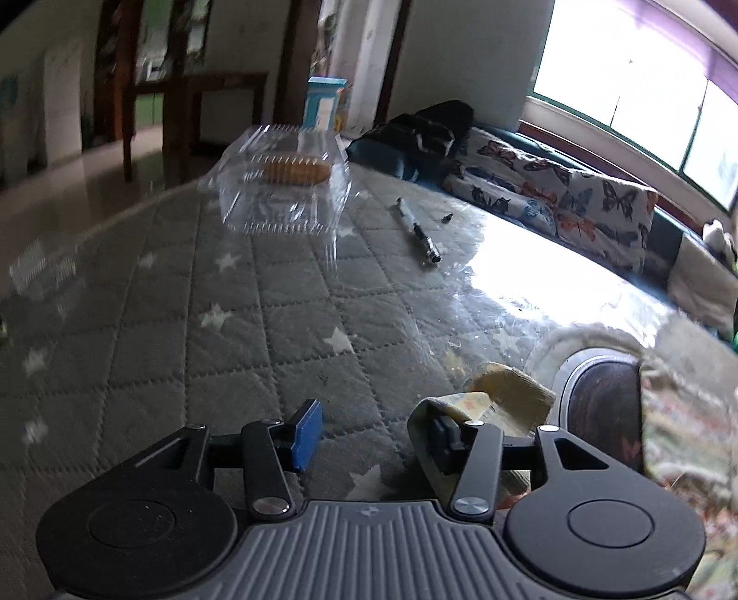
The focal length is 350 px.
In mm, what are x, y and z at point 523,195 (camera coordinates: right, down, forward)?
(754, -645, 1501)

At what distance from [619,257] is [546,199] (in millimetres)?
496

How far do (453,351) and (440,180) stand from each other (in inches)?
59.63

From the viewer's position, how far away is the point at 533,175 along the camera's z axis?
1.48 m

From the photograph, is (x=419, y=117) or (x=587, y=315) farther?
(x=419, y=117)

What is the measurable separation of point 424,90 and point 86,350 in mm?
2076

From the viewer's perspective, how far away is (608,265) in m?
1.38

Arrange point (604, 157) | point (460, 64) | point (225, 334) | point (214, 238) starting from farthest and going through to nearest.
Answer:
point (604, 157)
point (460, 64)
point (214, 238)
point (225, 334)

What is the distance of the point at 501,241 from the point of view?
0.41 m

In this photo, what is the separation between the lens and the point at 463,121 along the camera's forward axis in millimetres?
1505

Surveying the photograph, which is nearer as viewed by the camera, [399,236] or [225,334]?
[225,334]

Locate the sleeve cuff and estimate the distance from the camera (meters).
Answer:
(496,404), 0.172 meters

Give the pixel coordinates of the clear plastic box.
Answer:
(284, 185)

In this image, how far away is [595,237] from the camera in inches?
56.28

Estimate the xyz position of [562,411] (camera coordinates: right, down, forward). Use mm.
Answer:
(138, 62, 214)

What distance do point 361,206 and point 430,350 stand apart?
0.23 metres

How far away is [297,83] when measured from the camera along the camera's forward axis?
1.98 meters

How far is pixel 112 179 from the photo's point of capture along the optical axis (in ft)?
6.50

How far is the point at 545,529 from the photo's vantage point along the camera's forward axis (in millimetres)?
49

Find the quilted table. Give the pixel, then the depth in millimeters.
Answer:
[222,333], 207 millimeters

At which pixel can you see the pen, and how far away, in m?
[418, 231], 0.350 m
